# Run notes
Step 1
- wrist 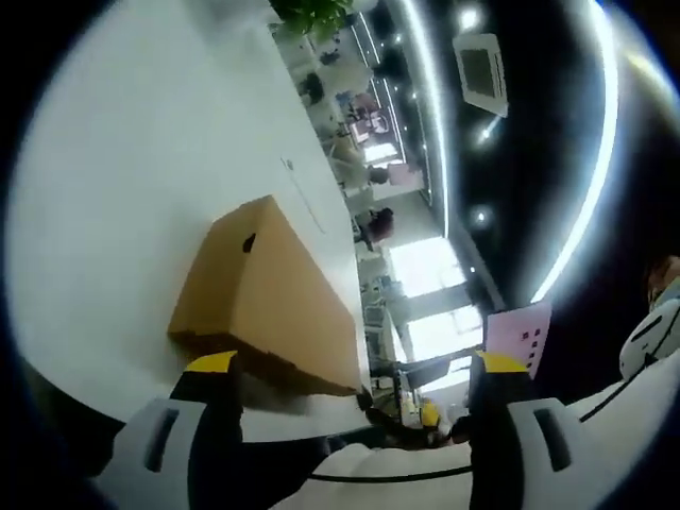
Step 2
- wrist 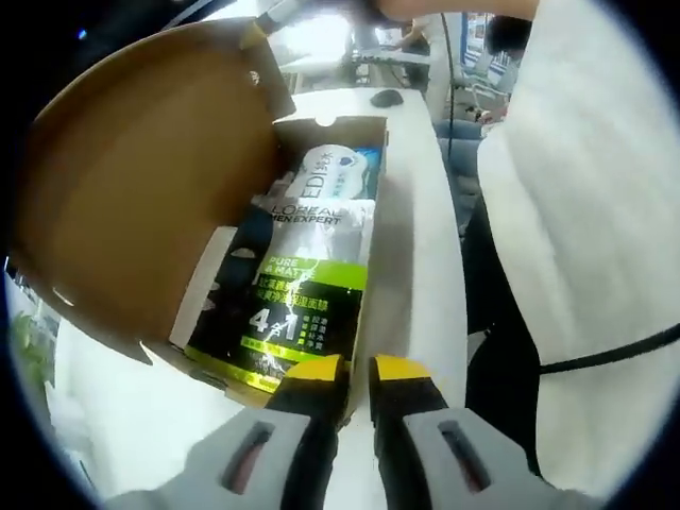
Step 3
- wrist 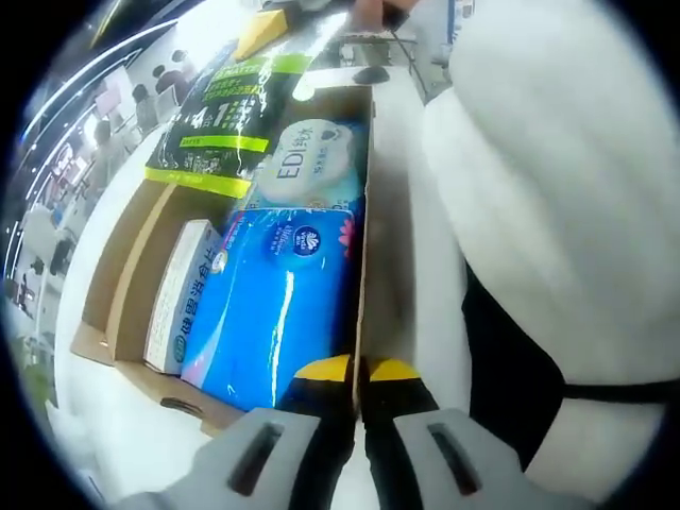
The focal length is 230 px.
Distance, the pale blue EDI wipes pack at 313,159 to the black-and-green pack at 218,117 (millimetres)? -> 84 mm
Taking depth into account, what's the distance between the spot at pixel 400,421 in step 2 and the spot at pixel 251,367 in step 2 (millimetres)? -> 102 mm
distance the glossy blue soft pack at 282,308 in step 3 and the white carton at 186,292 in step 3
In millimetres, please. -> 75 mm
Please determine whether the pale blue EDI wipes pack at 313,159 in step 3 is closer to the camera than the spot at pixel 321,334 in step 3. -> No
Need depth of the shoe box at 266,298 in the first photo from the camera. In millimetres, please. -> 173 mm
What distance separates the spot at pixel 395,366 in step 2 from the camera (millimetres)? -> 99 mm
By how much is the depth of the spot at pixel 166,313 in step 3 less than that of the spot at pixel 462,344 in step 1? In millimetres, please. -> 3973 mm
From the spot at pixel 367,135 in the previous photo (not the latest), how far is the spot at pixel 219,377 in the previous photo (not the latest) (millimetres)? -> 280 mm
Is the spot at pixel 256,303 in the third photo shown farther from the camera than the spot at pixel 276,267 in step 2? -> No
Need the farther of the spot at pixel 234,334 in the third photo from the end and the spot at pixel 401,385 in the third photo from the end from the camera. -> The spot at pixel 401,385 in the third photo from the end
